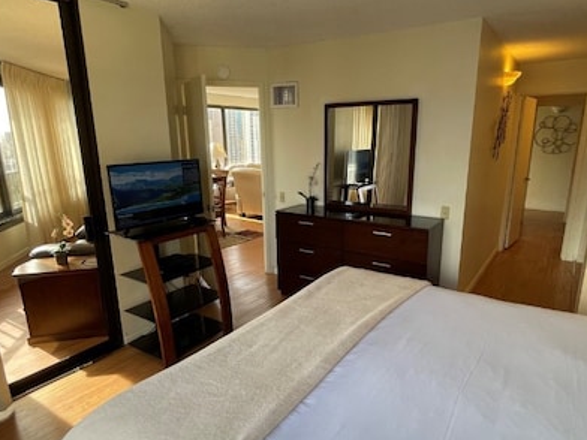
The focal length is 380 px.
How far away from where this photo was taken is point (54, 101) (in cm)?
371

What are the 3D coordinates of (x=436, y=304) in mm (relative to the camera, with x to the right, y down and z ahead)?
(704, 415, 1811)

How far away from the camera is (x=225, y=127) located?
328 inches

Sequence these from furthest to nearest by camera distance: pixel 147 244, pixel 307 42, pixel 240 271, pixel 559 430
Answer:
pixel 240 271, pixel 307 42, pixel 147 244, pixel 559 430

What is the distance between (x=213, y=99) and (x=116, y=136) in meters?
5.17

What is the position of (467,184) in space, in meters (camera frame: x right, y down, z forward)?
(1.44, -0.28, 3.06)

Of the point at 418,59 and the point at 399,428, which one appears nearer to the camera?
the point at 399,428

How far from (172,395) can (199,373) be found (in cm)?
13

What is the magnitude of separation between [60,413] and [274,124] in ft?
9.77

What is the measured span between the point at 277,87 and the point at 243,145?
5.02 meters

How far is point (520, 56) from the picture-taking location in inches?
159

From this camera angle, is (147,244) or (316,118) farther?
(316,118)

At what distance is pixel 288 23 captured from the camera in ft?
9.91

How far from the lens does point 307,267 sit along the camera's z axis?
351 centimetres

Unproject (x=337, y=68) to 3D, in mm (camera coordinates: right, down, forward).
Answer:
(418, -1368, 3516)

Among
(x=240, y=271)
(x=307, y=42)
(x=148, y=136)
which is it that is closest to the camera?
(x=148, y=136)

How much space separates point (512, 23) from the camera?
9.49ft

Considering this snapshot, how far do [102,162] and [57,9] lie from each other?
38.0 inches

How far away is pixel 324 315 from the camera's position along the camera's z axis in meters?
1.73

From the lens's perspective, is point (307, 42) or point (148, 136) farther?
point (307, 42)

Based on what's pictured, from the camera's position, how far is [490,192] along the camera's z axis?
3875 millimetres

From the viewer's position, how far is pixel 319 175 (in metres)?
3.81

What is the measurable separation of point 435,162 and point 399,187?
0.37m
